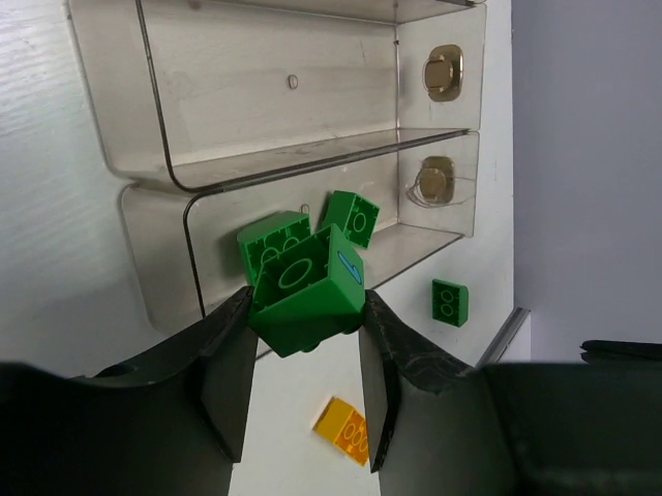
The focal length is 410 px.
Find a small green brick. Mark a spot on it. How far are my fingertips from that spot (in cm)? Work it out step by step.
Where the fingertips would meet: at (308, 297), depth ~ 14.9 cm
Small green brick: at (449, 297), depth ~ 41.7 cm
Ahead = object depth - fingertip depth = 41.7 - 14.9 = 26.8 cm
Right of the fingertips ~ 13.5 cm
Down from the fingertips ~ 3.0 cm
Distance = sqrt(ahead**2 + right**2 + down**2) = sqrt(26.8**2 + 13.5**2 + 3.0**2) = 30.2 cm
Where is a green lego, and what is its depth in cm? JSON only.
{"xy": [308, 299], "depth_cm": 11.9}
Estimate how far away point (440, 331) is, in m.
0.457
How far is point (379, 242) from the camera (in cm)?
31.3
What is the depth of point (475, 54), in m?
0.273
